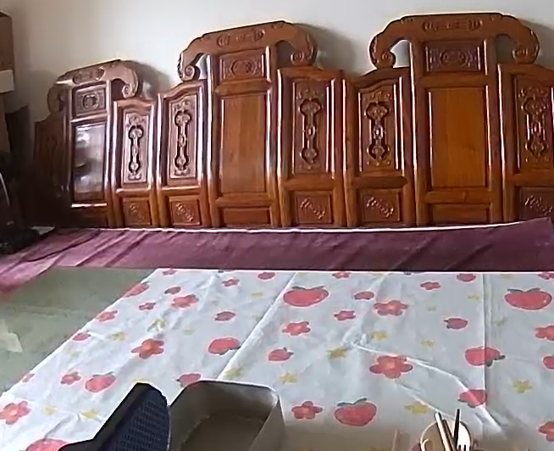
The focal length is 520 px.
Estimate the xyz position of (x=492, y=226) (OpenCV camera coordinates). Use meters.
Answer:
(0.622, 0.001, 1.424)

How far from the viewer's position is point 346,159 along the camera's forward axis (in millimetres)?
1632

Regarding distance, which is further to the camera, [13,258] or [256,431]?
[13,258]

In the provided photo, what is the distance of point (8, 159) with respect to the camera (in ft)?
6.540

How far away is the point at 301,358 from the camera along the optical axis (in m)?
0.724

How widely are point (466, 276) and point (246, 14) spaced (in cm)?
126.7

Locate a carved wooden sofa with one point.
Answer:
(353, 182)

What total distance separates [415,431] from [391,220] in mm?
1101

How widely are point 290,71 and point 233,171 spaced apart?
0.388 meters

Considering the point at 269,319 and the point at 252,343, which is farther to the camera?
the point at 269,319

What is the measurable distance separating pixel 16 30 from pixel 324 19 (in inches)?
59.75

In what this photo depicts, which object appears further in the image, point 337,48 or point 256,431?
point 337,48

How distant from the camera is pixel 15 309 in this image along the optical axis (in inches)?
41.19

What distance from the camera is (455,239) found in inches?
54.08

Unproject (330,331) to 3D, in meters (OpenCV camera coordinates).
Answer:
(0.080, 0.163, 0.787)

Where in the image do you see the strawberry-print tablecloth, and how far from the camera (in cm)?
[387, 335], 75.3 cm

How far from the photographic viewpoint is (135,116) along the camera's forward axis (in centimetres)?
194.3

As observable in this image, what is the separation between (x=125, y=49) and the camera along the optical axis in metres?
1.954

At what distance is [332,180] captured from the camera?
165.6cm
